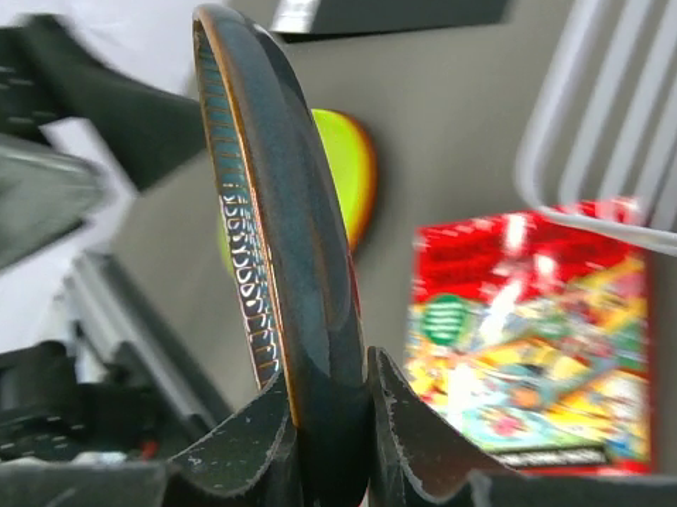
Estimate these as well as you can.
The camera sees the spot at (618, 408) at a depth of 9.9 in.
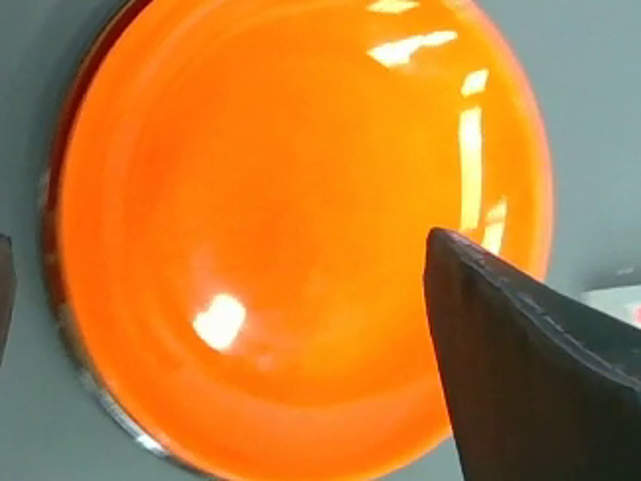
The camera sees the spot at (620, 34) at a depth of 11.7 in.
